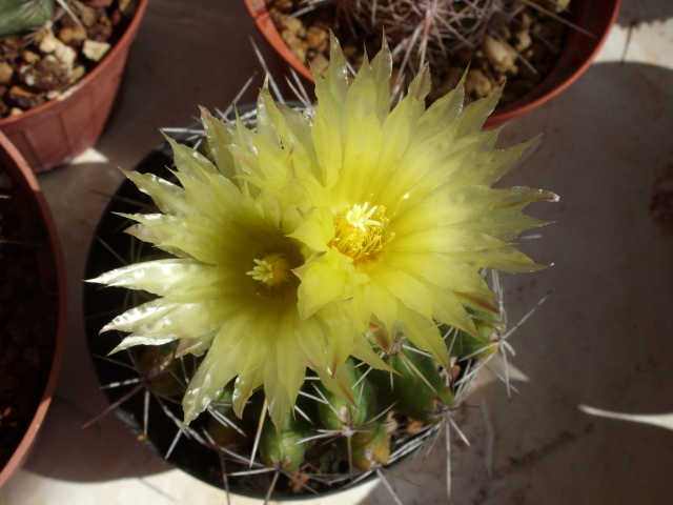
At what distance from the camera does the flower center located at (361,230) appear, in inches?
Around 8.6 in.
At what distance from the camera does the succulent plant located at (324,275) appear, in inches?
Around 8.1 in.
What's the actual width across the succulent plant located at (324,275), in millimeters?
94 mm or so.
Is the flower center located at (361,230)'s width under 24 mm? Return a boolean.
true
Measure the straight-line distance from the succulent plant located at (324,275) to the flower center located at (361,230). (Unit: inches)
Straight line: 0.7 in.
